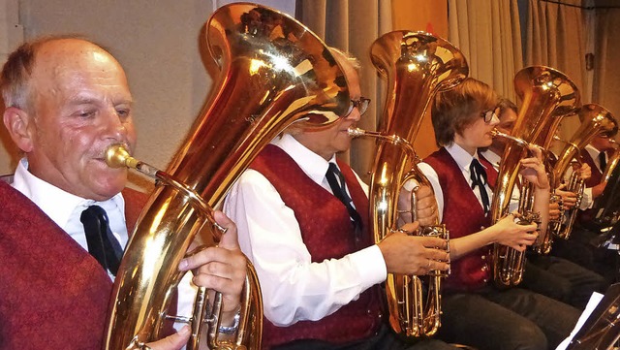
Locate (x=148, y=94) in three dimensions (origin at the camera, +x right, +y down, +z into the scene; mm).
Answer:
(-561, -280, 2102)

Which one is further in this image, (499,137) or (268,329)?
(499,137)

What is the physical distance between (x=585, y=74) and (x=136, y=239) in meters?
5.84

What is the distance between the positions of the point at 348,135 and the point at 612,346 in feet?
3.10

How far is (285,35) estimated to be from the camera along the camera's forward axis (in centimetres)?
118

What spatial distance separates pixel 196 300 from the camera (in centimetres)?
97

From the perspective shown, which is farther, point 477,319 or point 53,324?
point 477,319

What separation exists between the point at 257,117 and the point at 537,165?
1597mm

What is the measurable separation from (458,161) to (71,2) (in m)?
1.50

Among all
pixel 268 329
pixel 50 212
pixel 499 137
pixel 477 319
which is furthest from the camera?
pixel 499 137

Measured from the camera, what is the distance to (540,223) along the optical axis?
7.88 feet

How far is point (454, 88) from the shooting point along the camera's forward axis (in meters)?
2.44

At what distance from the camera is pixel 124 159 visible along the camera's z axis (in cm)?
99

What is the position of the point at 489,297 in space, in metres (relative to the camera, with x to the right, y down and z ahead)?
(0.67, 0.45, 2.25)

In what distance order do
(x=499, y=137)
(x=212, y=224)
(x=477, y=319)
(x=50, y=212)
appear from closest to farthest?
(x=212, y=224) < (x=50, y=212) < (x=477, y=319) < (x=499, y=137)

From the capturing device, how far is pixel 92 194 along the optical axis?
1144mm

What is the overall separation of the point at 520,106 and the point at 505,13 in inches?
78.0

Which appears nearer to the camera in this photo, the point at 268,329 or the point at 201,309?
the point at 201,309

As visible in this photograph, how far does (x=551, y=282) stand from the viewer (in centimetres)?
256

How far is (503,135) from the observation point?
236 cm

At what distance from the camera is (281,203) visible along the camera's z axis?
1.52 meters

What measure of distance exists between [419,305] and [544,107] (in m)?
1.32

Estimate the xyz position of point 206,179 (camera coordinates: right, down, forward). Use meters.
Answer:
(-0.16, 0.01, 0.95)
